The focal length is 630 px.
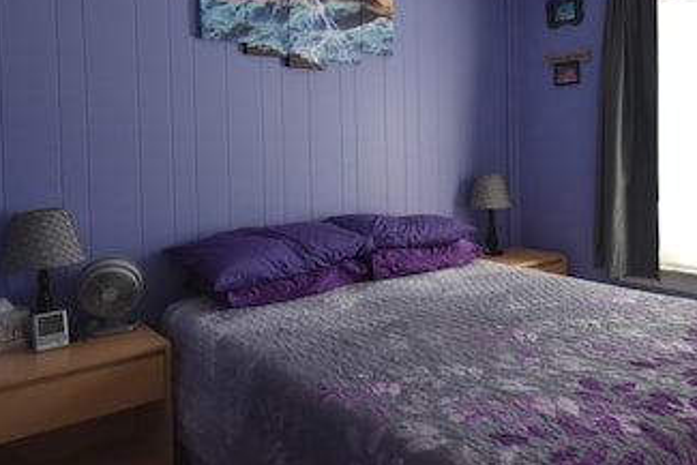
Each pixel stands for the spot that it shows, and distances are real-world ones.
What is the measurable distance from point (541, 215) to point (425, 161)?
922 millimetres

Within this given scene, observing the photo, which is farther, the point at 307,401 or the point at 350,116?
the point at 350,116

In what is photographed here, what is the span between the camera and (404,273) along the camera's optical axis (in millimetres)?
3131

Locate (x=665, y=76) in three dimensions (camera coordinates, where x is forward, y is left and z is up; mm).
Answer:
(3291, -1798, 881)

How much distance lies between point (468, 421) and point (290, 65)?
2199 millimetres

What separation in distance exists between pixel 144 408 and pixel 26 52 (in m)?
1.50

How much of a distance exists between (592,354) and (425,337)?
56 centimetres

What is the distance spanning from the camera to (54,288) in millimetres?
2801

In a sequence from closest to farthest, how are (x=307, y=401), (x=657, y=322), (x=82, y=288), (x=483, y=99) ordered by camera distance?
(x=307, y=401) → (x=657, y=322) → (x=82, y=288) → (x=483, y=99)

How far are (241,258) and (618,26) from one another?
246cm

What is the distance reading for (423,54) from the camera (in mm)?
3708

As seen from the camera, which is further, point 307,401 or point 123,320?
point 123,320

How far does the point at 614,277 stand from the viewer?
143 inches

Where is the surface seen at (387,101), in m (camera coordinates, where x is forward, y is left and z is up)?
(3.60, -0.23, 0.76)

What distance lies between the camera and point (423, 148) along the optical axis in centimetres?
378

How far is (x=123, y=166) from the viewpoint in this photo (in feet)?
9.43

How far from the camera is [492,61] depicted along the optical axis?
402 cm

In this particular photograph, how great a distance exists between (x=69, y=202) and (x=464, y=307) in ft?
5.46

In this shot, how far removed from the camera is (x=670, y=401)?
1566mm

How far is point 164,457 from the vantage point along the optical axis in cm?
262

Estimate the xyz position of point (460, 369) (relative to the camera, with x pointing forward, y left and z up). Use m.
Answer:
(1.90, -0.34, -0.40)

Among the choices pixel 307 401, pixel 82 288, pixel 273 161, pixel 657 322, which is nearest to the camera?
pixel 307 401

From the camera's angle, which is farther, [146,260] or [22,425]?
[146,260]
